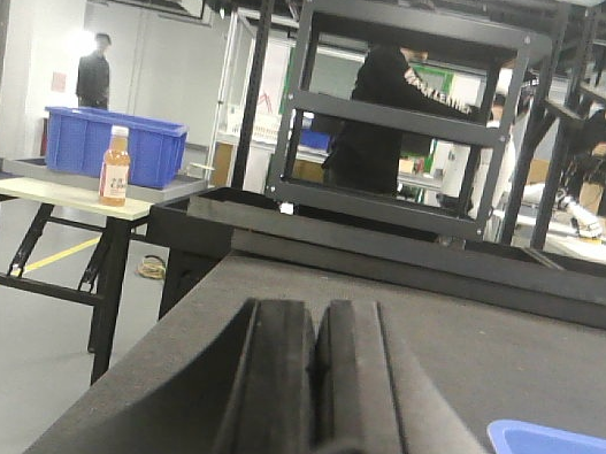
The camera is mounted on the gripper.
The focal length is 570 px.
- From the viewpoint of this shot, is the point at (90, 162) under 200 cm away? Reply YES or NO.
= YES
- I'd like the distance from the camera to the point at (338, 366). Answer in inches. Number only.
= 3.7
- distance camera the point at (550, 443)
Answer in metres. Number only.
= 0.480
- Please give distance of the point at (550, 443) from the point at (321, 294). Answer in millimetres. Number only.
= 407
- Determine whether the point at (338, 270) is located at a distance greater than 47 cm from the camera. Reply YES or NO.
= YES
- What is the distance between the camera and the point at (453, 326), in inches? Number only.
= 32.3
